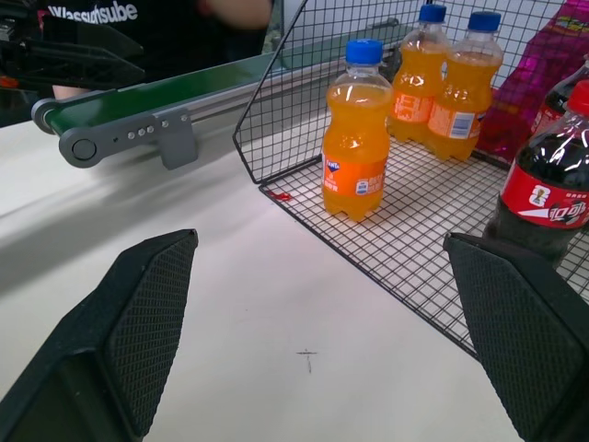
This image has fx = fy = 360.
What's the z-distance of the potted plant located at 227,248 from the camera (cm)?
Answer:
I can't answer that: there isn't a potted plant in the photo.
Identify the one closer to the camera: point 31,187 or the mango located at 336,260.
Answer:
I don't see the mango anywhere in the frame.
